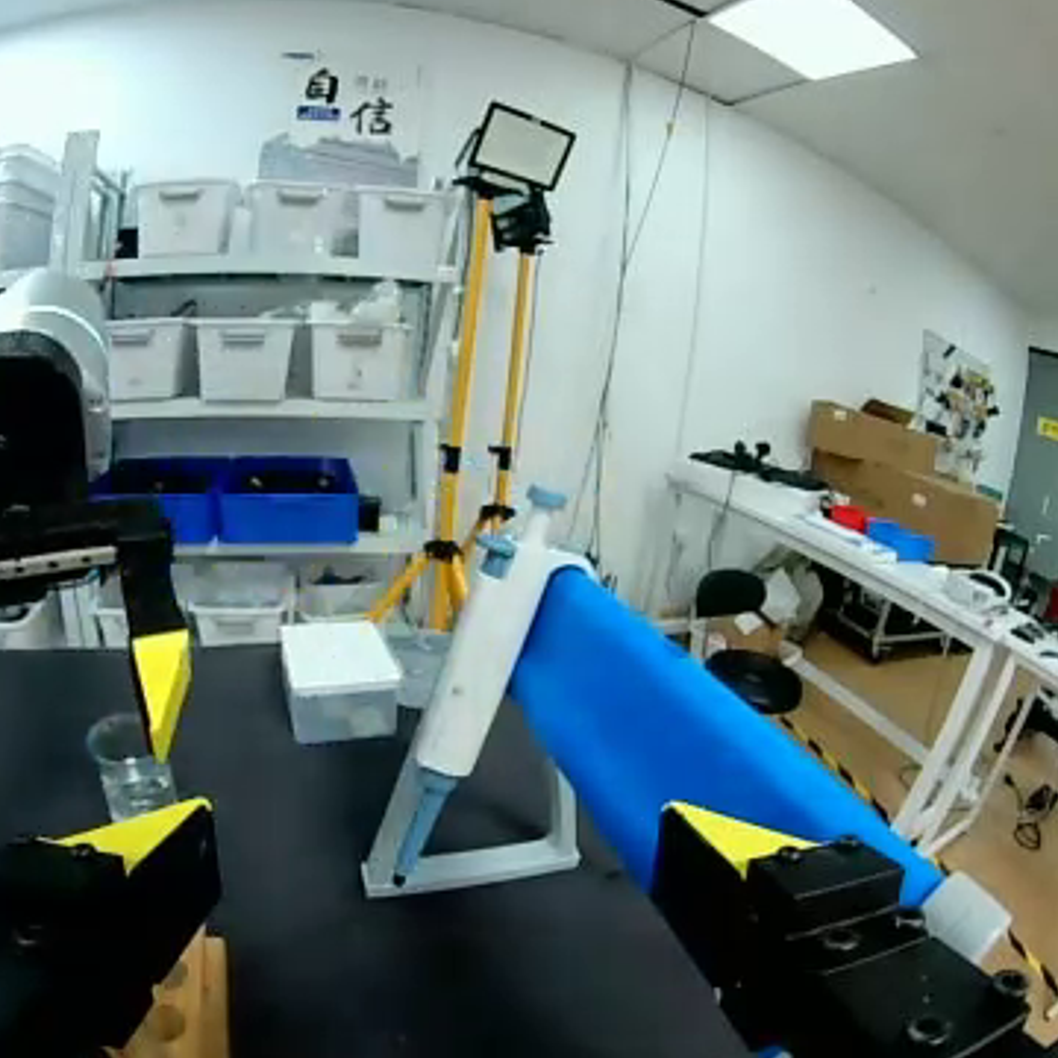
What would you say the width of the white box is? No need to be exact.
Best guess: 109 millimeters.

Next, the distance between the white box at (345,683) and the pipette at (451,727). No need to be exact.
288 millimeters

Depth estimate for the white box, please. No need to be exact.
About 562 millimeters.

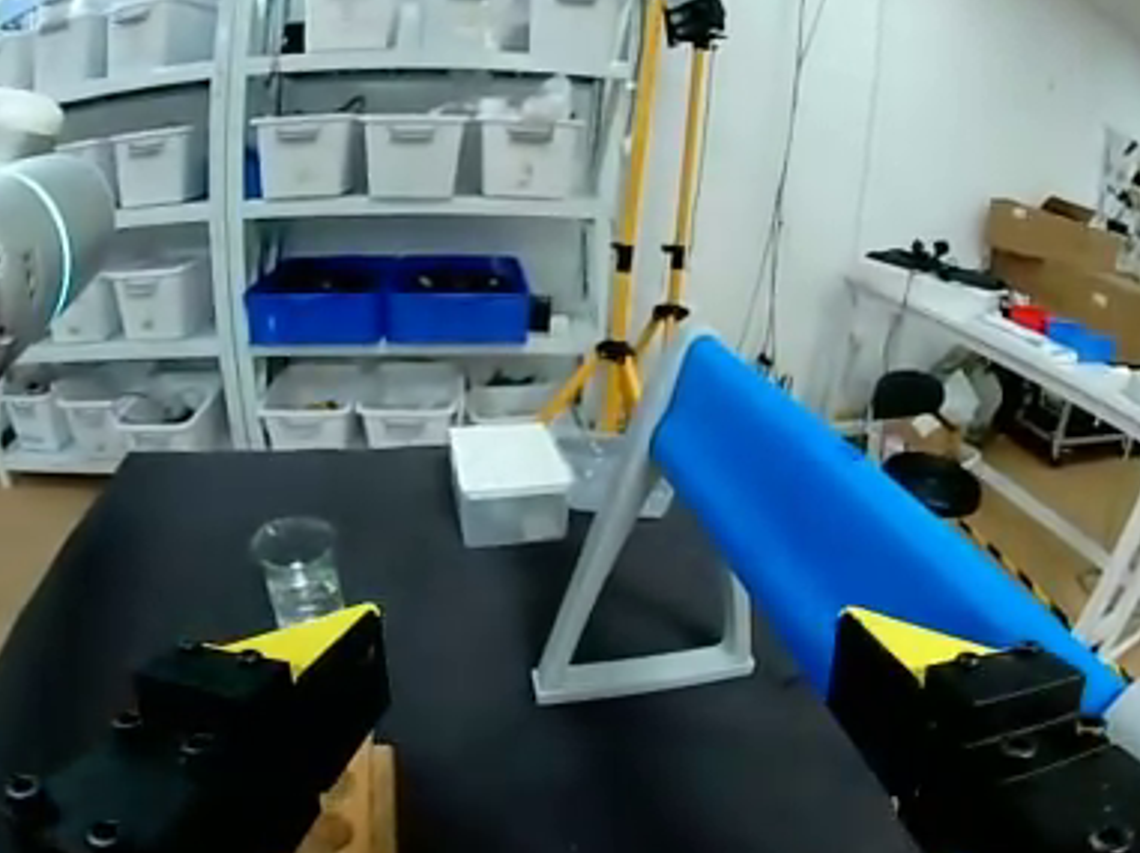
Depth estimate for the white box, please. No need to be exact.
About 569 millimeters.

